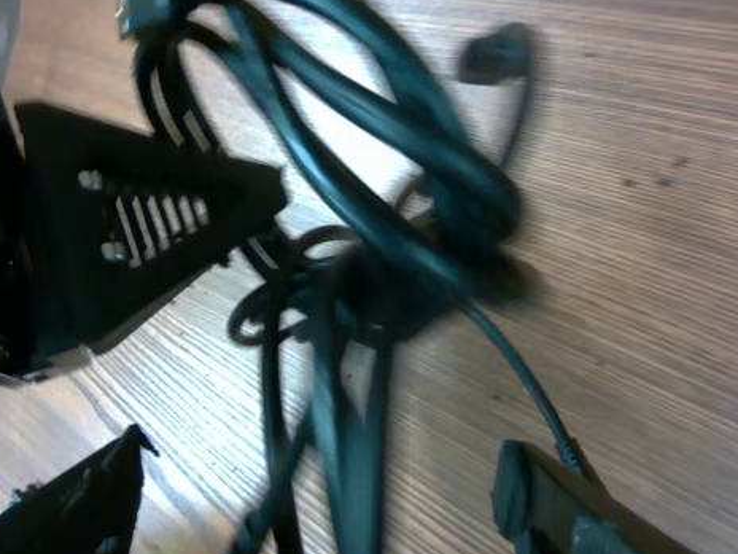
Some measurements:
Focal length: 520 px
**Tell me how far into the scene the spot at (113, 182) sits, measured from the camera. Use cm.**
13.9

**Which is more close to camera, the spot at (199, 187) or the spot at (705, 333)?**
spot at (199, 187)

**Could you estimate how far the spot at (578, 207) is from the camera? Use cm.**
27.6

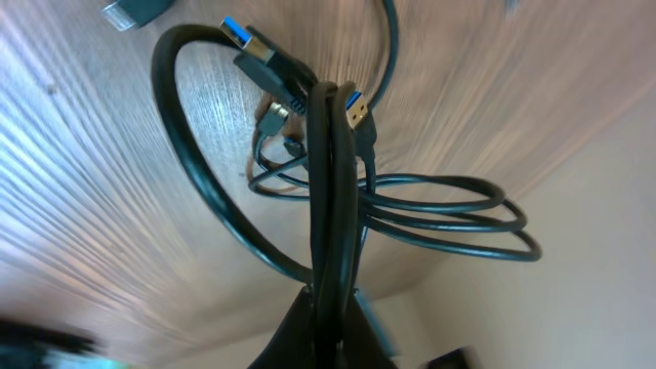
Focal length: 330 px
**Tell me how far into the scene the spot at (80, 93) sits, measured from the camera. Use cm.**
17.2

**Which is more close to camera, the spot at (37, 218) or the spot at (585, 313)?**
spot at (37, 218)

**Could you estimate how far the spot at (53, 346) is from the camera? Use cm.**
46.4

